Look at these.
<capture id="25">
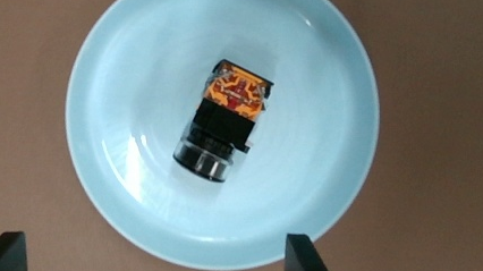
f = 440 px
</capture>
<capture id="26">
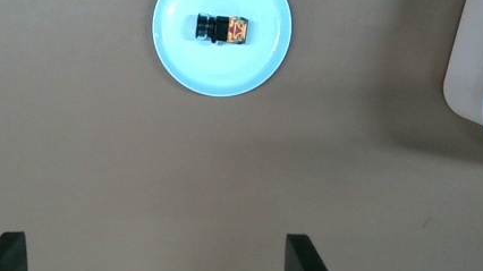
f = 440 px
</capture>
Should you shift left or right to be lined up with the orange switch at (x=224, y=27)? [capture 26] right
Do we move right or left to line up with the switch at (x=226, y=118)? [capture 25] right
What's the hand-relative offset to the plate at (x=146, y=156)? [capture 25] 0.5 inches left / 0.5 inches up / 4.5 inches forward
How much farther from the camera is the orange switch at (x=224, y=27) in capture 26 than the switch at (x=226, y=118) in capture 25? 12.8 inches
